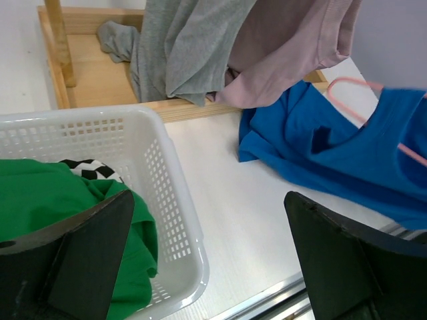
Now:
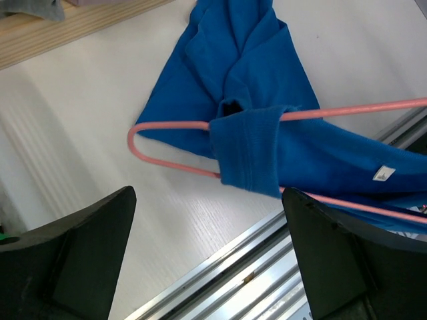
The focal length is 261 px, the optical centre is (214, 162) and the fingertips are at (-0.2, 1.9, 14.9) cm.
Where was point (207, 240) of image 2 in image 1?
[264, 276]
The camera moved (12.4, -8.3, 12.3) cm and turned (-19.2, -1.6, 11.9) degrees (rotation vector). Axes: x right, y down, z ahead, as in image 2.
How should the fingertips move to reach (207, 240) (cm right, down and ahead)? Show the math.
Same point in image 1: (264, 276)
Lens distortion: small
Corrected for the turn = (264, 276) rotated by (19.2, 1.6, -11.9) degrees = (280, 171)
Shift in x = 280 - 207 = 73 px
Pixels from centre = 280 - 214 = 66 px
Depth = (focal length * move right - pixels from centre * move ahead) / shift = (261 * 12.4 - 66 * 12.3) / 73 = (3236.4 - 811.8) / 73 = 2424.6 / 73 = 33.2 cm
Right of the camera = (x - centre x) * depth / focal length = (207 - 214) * 33.2 / 261 = -0.9 cm
Down from the camera = (y - centre y) * depth / focal length = (240 - 162) * 33.2 / 261 = 9.9 cm
Offset = (right, down, depth) - fingertips = (-0.9, 9.9, 33.2) - (-0.2, 1.9, 14.9) = (-0.7, 8.0, 18.3) cm
Between the fingers? no
